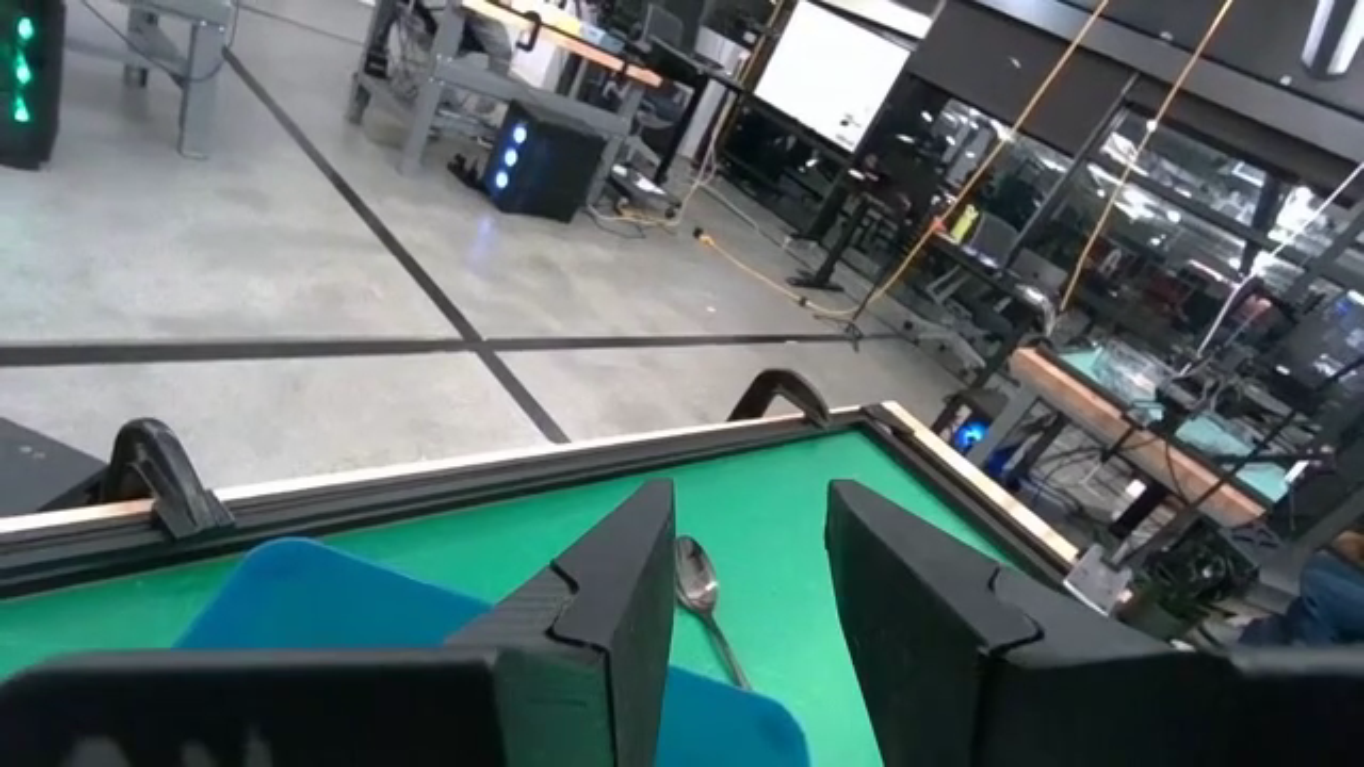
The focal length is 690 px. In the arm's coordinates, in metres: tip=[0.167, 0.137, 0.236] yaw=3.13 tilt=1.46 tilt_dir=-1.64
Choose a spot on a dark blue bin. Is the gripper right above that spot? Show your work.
Dark blue bin: pixel (305, 597)
Going straight down, the gripper lands: below the image
Offset right in the image ≈ -0.087 m
Offset up in the image ≈ 0.125 m
Image right, in the arm's axes = (cos(yaw), sin(yaw)) = (cos(3.13), sin(3.13)) = (-1.000, 0.012)
Image up, in the arm's axes = (-sin(yaw), cos(yaw)) = (-0.012, -1.000)
Move = offset right × image right + offset up × image up = -0.087 × (-1.000, 0.012) + 0.125 × (-0.012, -1.000) = (0.085, -0.126) m
Goal = tip + move = (0.167, 0.137) + (0.085, -0.126) = (0.252, 0.011) m
Length of the move = √(0.085² + (-0.126)²) = 0.152 m
Lined up (within 0.02 m)? 0.152 ≥ 0.02, so no
